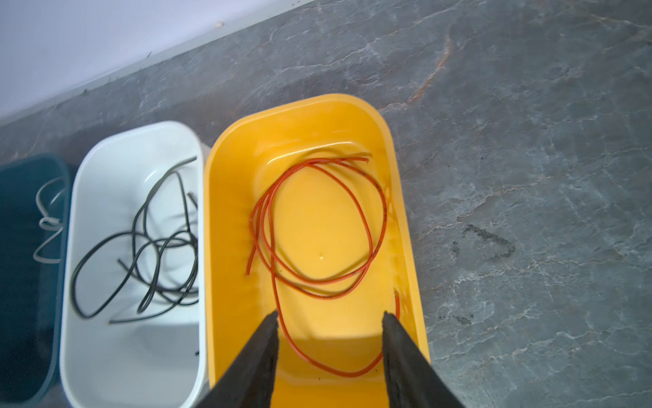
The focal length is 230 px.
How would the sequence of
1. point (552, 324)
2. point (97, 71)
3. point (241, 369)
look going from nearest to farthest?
point (241, 369) < point (552, 324) < point (97, 71)

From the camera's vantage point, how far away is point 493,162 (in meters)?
0.209

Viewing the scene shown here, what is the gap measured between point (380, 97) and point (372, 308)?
0.650ft

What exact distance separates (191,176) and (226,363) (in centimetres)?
19.7

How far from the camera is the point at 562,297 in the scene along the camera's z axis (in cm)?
18.4

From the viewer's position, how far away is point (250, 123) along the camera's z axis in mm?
200

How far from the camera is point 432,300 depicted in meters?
0.205

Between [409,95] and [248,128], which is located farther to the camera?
[409,95]

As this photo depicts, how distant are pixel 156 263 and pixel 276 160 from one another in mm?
184

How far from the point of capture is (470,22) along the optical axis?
0.757 feet

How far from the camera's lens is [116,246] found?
26.6 cm

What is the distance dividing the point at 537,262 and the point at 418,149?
13.3 centimetres

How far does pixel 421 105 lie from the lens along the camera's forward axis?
0.757 feet

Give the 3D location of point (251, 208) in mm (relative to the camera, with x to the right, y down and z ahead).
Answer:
(-84, 12, 246)

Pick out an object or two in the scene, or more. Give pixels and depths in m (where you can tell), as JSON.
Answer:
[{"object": "red cable", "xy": [260, 218]}, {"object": "yellow tub", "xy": [226, 247], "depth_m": 0.206}]

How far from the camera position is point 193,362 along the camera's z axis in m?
0.246

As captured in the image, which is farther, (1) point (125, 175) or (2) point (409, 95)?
(1) point (125, 175)

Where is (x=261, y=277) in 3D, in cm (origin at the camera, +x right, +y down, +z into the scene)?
(-7.1, 7.9, 23.8)
